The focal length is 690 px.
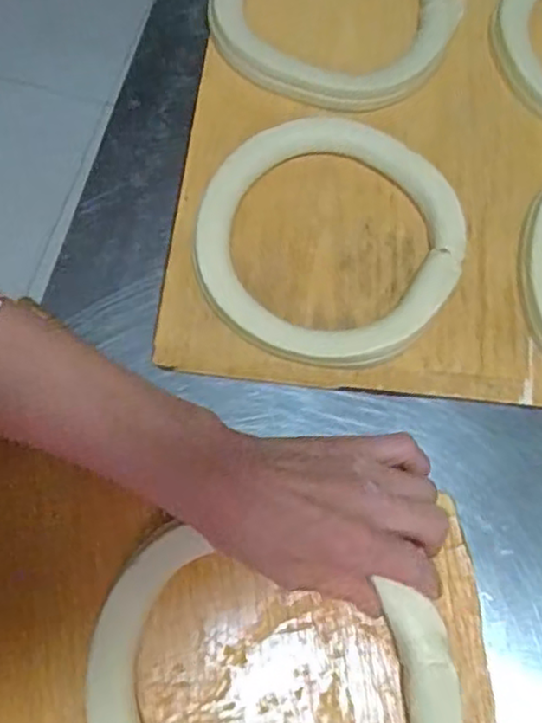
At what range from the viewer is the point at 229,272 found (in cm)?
45.1

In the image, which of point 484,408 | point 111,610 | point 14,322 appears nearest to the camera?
point 14,322

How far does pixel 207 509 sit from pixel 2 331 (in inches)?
4.95

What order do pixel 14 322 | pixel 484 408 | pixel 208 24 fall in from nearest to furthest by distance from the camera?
pixel 14 322, pixel 484 408, pixel 208 24

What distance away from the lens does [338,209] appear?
1.554ft

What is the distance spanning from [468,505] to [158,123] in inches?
13.22

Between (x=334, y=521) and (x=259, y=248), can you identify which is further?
(x=259, y=248)

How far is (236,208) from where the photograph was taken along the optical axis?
0.461 meters

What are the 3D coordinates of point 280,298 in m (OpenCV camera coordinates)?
(0.007, -0.042, 0.452)

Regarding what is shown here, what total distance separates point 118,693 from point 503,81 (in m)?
0.482

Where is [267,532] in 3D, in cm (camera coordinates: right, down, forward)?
(-0.2, 8.1, 33.5)

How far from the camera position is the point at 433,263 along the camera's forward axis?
441 mm

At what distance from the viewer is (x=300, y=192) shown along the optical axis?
0.471 metres

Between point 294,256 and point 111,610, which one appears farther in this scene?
point 294,256

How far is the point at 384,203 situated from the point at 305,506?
0.237m

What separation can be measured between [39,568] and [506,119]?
0.439m

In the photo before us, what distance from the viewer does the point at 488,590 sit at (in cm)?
40.0

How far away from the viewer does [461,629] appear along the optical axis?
388 mm

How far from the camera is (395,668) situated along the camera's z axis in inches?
14.95

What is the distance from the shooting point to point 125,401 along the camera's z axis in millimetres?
322

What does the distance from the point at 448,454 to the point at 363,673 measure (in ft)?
0.433

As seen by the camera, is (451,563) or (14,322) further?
(451,563)

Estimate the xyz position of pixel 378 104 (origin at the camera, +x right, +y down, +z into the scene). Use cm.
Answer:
(8.0, -19.0, 50.1)
